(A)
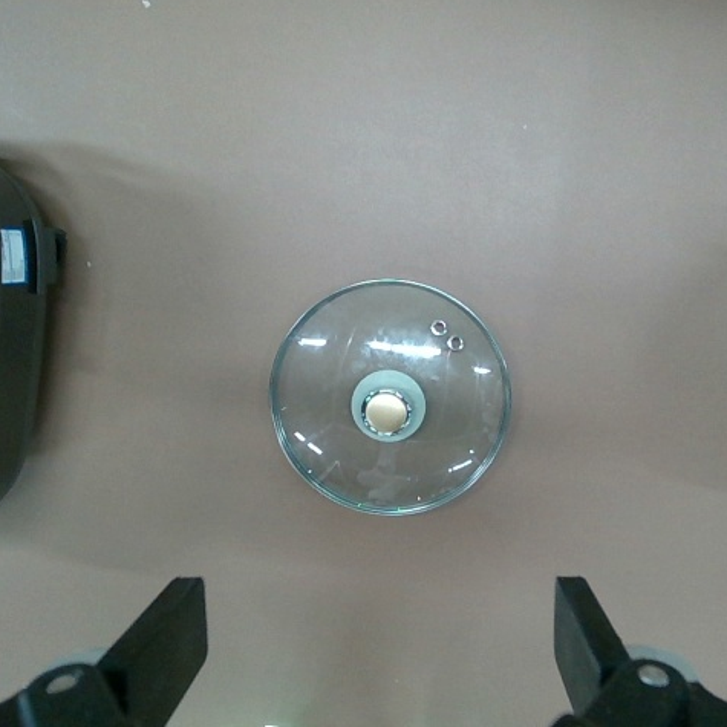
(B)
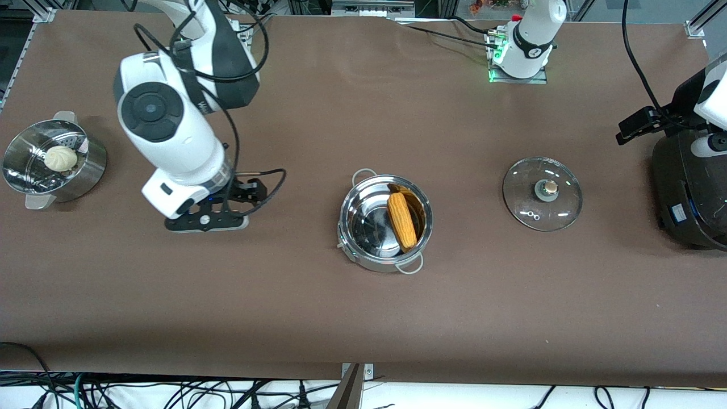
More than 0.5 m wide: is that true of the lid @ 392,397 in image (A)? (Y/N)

N

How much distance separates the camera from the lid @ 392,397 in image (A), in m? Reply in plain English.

The lid @ 392,397 in image (A) sits 0.541 m from the camera.

